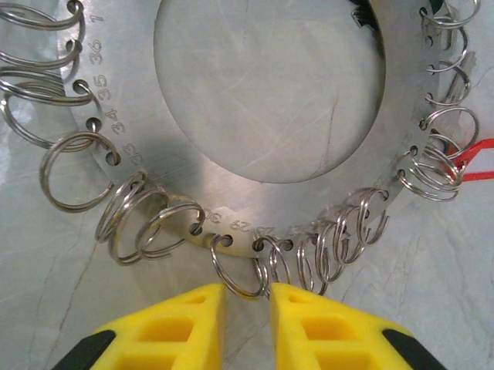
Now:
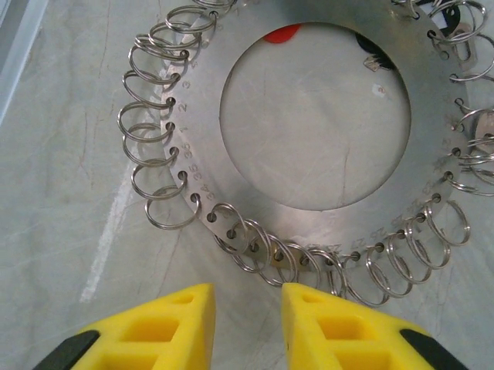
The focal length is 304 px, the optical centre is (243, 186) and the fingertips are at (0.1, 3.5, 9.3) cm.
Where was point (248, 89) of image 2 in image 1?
[227, 1]
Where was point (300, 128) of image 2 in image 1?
[286, 63]
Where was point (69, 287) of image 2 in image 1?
out of view
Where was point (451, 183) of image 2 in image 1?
[413, 161]
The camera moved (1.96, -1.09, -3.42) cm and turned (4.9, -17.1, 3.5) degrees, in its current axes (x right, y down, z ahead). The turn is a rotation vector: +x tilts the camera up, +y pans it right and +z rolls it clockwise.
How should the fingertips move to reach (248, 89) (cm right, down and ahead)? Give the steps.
In image 1: (227, 1)
Lens distortion: small
Corrected for the turn = (227, 1) rotated by (-4.9, 17.1, -3.5) degrees = (307, 30)
Shift in x = 307 − 248 = 59 px
Pixels from centre = 307 − 243 = 64 px
Depth = (focal length × move right − pixels from centre × move ahead) / shift = (304 × 1.96 − 64 × (-3.42)) / 59 = (595.84 − (-218.88)) / 59 = 814.72 / 59 = 13.8 cm
Right of the camera = (x − centre x) × depth / focal length = (248 − 243) × 13.8 / 304 = 0.2 cm
Down from the camera = (y − centre y) × depth / focal length = (89 − 186) × 13.8 / 304 = -4.4 cm
Offset = (right, down, depth) − fingertips = (0.2, -4.4, 13.8) − (0.1, 3.5, 9.3) = (0.1, -7.9, 4.5) cm
Would the fingertips close on that exact spot? no
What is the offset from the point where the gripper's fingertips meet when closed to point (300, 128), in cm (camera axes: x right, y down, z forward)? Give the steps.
In image 1: (286, 63)
Lens distortion: small
Corrected for the turn = (286, 63) rotated by (-4.9, 17.1, -3.5) degrees = (375, 78)
Shift in x = 375 − 300 = 75 px
Pixels from centre = 375 − 243 = 132 px
Depth = (focal length × move right − pixels from centre × move ahead) / shift = (304 × 1.96 − 132 × (-3.42)) / 75 = (595.84 − (-451.44)) / 75 = 1047.28 / 75 = 14.0 cm
Right of the camera = (x − centre x) × depth / focal length = (300 − 243) × 14.0 / 304 = 2.6 cm
Down from the camera = (y − centre y) × depth / focal length = (128 − 186) × 14.0 / 304 = -2.7 cm
Offset = (right, down, depth) − fingertips = (2.6, -2.7, 14.0) − (0.1, 3.5, 9.3) = (2.5, -6.2, 4.7) cm
Would the fingertips close on that exact spot? no
